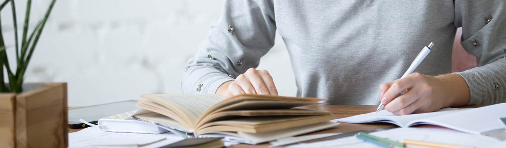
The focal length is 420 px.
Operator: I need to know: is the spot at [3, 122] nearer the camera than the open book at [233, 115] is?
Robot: Yes
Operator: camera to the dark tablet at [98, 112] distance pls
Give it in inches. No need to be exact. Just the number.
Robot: 28
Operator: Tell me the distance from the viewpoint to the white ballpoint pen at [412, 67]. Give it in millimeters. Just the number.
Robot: 646
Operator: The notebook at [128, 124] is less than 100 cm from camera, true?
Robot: Yes
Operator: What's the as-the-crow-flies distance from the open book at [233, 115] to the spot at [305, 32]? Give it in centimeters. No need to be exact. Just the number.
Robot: 50
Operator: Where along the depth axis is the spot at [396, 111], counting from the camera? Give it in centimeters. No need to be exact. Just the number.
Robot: 61
